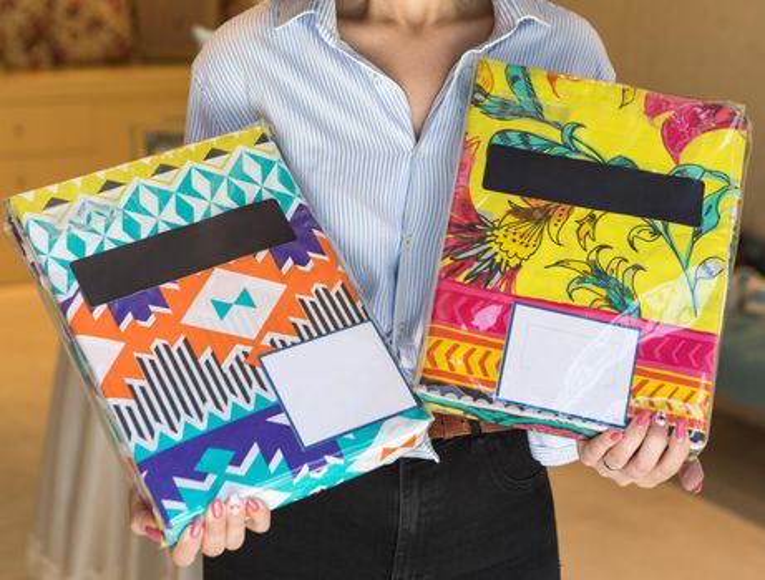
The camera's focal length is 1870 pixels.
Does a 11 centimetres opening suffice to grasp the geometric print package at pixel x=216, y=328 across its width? no
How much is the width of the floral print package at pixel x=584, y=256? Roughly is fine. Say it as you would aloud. twenty-five centimetres
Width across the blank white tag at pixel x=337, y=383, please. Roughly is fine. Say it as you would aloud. eleven centimetres
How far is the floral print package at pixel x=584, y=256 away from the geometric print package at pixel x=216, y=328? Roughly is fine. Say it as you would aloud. thirty-two centimetres
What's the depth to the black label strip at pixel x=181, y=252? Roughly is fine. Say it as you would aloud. one hundred sixty-three centimetres
